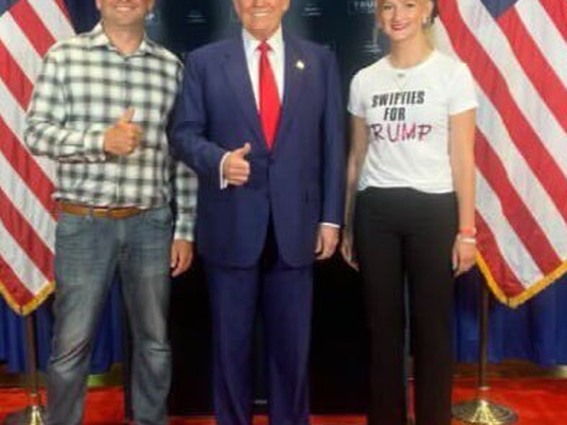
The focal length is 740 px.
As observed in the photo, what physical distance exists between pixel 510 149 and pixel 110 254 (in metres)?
1.51

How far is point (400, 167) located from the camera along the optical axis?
227 cm

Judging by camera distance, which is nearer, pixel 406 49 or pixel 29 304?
pixel 406 49

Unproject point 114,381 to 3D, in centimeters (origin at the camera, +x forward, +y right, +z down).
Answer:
(342, -77, 77)

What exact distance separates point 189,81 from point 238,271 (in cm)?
61

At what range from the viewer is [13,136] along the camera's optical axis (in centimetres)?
280

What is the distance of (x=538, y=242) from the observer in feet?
9.21

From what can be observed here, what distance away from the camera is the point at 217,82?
2246 millimetres

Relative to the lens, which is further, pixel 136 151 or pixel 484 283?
pixel 484 283

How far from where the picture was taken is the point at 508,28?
2719 mm

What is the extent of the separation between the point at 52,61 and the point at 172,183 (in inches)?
21.7

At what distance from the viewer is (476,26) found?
274cm

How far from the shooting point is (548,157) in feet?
9.00

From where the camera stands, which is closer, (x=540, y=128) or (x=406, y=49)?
(x=406, y=49)

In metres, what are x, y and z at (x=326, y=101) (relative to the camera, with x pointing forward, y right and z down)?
(2.31, 0.14, -0.35)

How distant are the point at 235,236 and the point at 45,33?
1.20 meters

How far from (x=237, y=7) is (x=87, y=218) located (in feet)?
2.64

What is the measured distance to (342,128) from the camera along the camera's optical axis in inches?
92.2

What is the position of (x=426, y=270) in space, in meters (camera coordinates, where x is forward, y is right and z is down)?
(2.31, 0.44, 0.18)

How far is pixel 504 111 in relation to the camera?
9.00ft

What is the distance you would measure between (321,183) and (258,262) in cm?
32
